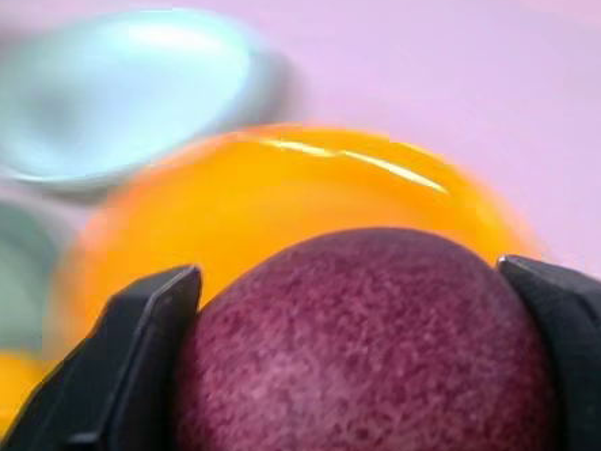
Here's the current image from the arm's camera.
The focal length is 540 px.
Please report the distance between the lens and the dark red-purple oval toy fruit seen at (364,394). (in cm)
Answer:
7 centimeters
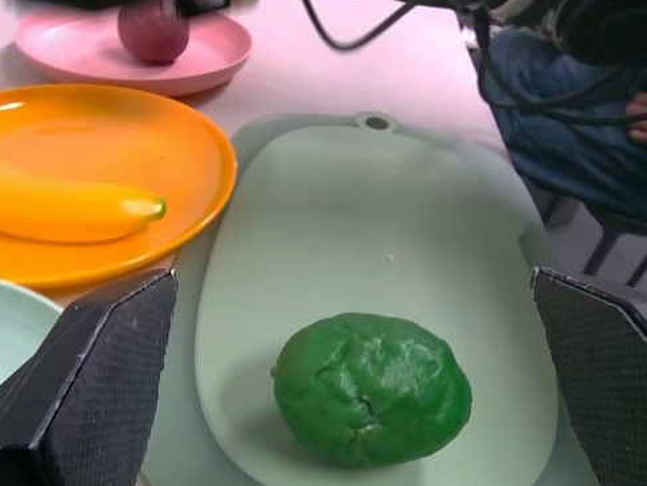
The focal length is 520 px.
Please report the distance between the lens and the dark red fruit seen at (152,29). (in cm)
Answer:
42 centimeters
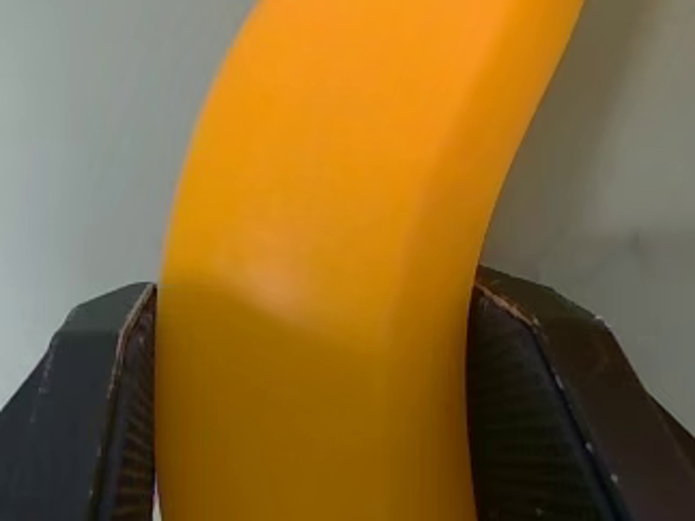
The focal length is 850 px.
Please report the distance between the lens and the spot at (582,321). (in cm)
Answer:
8 centimeters
